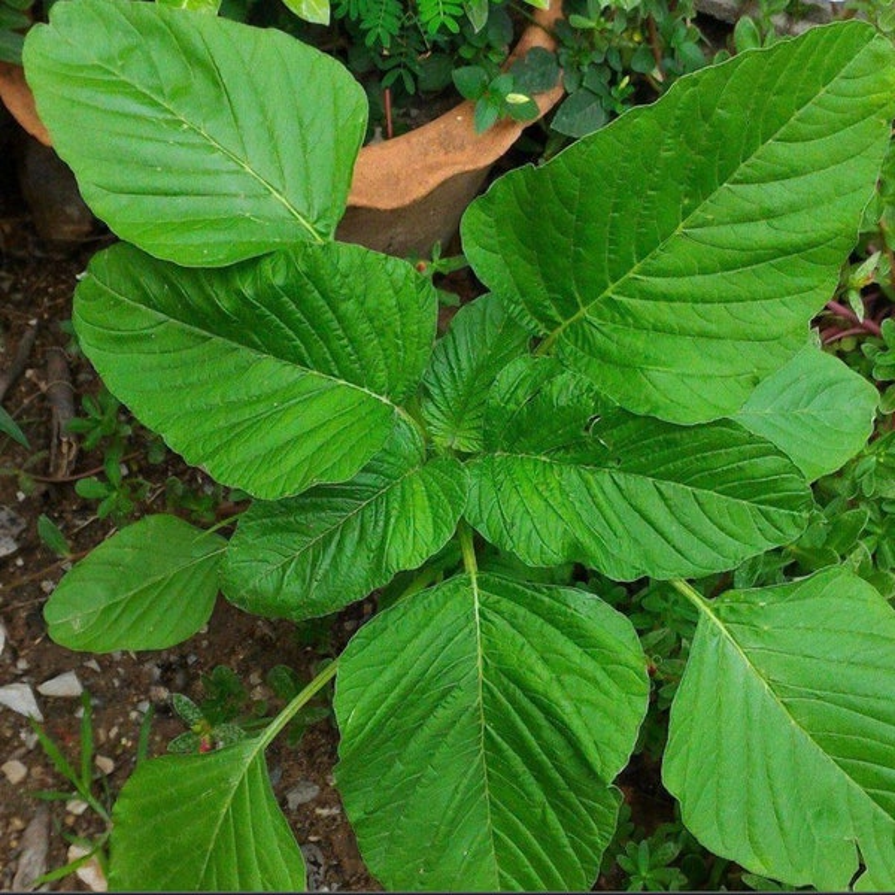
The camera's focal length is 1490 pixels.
### So how far away from us is the large green leaf at (263, 357) in this picture?
about 567 millimeters

### How far is the spot at (178, 75) from me, looking through this camera?
about 557 millimeters

### Any idea how far the spot at (404, 762) is from the large green leaf at (263, 357)?
about 165 millimeters

